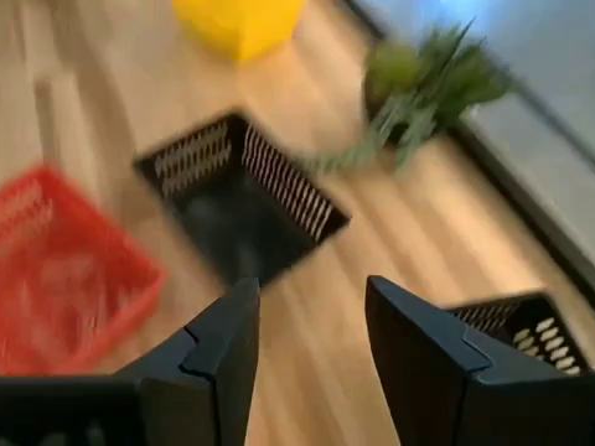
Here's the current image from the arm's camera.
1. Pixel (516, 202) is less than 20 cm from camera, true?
No.
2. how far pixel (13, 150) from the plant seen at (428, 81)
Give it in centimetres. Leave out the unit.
41.3
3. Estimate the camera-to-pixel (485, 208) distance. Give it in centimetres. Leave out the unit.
41.4
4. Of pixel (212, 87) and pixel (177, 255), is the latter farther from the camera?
No.
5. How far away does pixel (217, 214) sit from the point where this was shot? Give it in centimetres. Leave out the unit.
37.7
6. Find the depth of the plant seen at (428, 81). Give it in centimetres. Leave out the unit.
37.5
